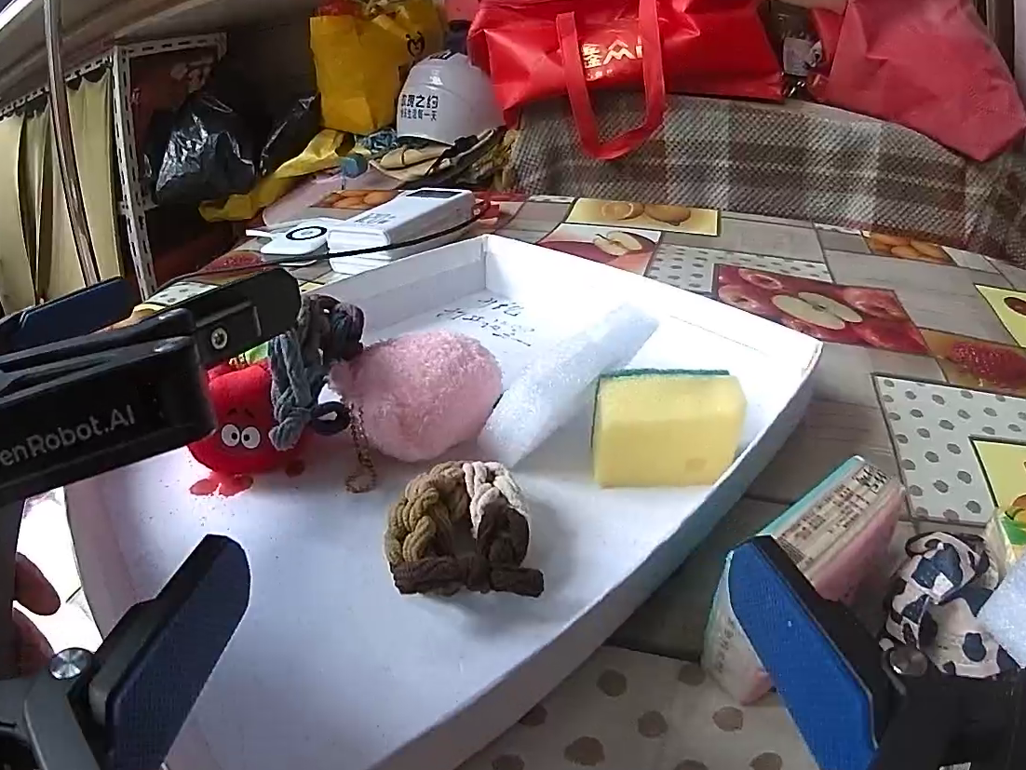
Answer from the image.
Query: Can you measure the brown braided knot at column 462, row 530 to the shallow white tray at column 401, row 711 in centimetres?
Result: about 6.8 centimetres
Query: i wonder if the brown braided knot at column 462, row 530 is wider than 12 centimetres
True or false?
Result: false
